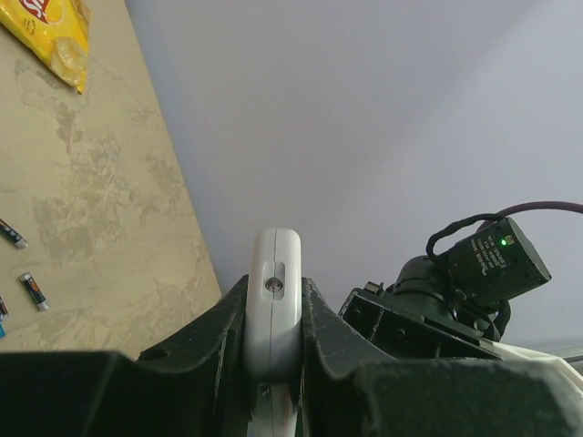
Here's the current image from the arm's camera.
### Say the depth of pixel (194,210).
81.2 cm

### Where along the depth axis is pixel (466,120), counting from the camera?
71.2 cm

### How far away from the viewer does pixel (97,106) sit?
53.7 cm

### camera to pixel (534,192) distance pls
72.5 cm

### Which one is deeper in the image, pixel (97,43) or pixel (263,414)?
Pixel (97,43)

### Depth of pixel (340,150) from the viewer?
75.3 cm

### Estimate how far pixel (466,120) lies from pixel (534,192) in the physical scene.
20.6 cm

